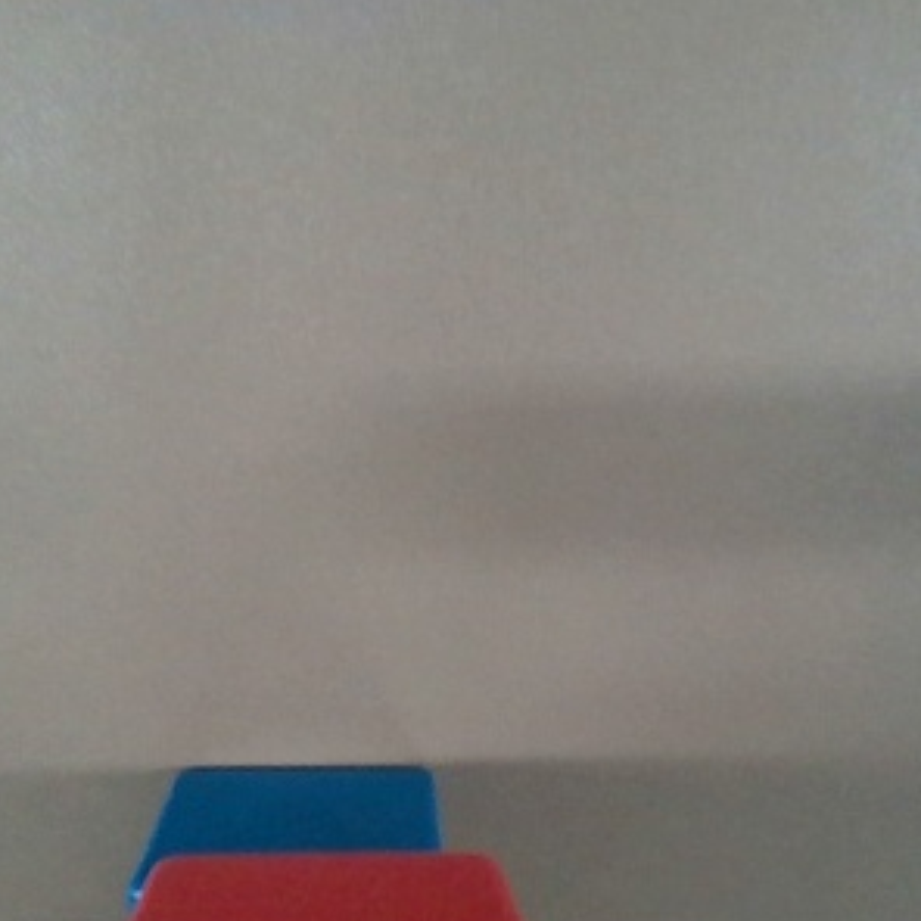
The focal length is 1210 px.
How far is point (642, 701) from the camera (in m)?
0.23
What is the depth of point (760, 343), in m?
0.22
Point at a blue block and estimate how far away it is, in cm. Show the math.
Pixel: (228, 810)
Endpoints: (149, 839), (434, 789)
Span in pixels = √((434 − 149)² + (839 − 789)²) = 289 px
Actual span ≈ 5.3 cm
Depth = focal length × actual span ÷ span in pixels = 1210 × 5.3 ÷ 289 = 22.2 cm
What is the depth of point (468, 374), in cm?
21.7
